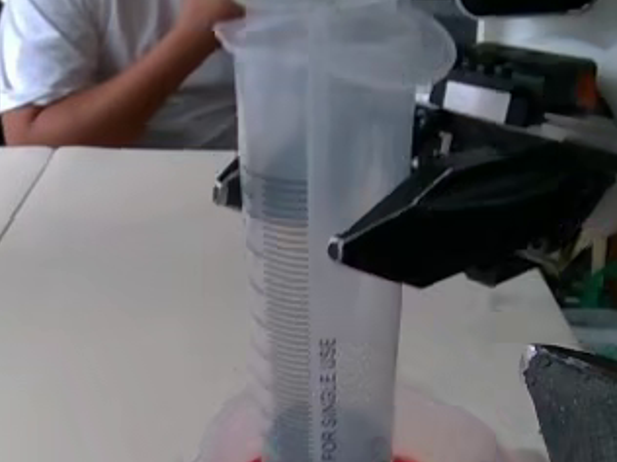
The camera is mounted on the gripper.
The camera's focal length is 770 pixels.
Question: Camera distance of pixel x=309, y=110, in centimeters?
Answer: Pixel x=309, y=110 sits about 17.3cm away.

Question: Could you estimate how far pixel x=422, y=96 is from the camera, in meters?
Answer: Estimated at 0.230m.

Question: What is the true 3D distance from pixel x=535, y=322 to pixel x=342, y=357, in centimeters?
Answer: It's about 30.8cm.

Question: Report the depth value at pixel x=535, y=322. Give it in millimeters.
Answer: Approximately 477mm.

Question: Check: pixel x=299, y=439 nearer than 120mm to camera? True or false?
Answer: False.

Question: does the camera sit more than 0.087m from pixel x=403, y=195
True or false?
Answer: True.

